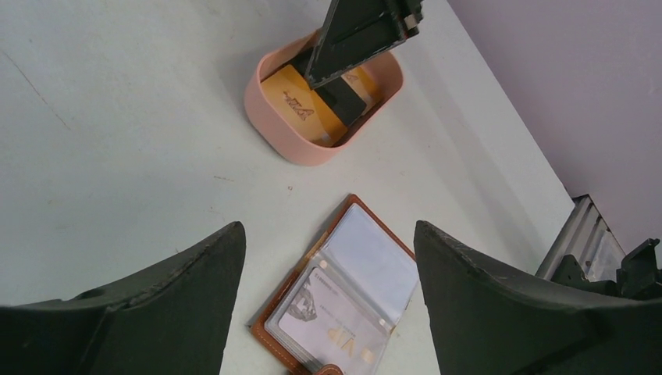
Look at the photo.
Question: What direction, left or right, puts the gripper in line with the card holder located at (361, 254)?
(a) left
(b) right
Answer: (b) right

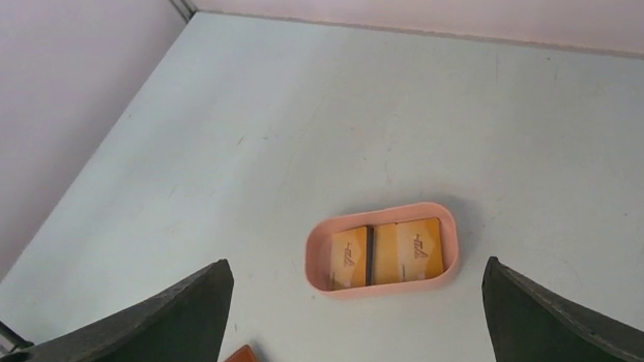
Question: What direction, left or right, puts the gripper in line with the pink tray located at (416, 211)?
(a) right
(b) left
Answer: (a) right

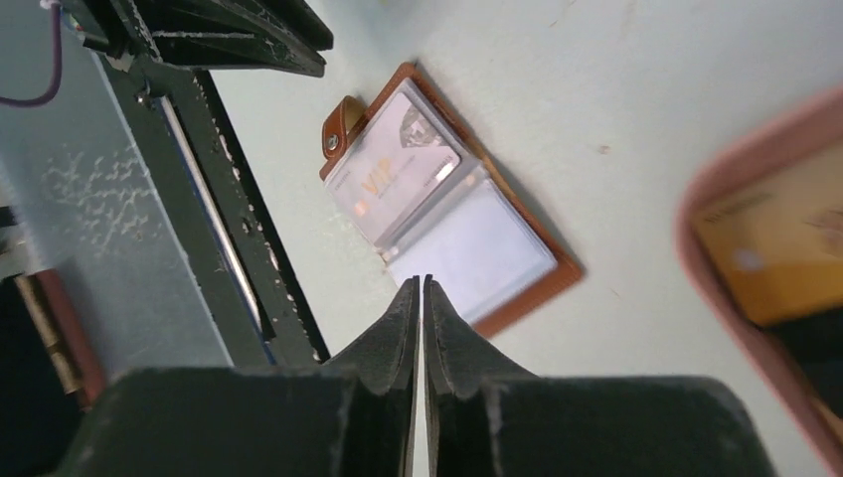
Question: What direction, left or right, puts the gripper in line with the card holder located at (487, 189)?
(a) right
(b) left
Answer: (a) right

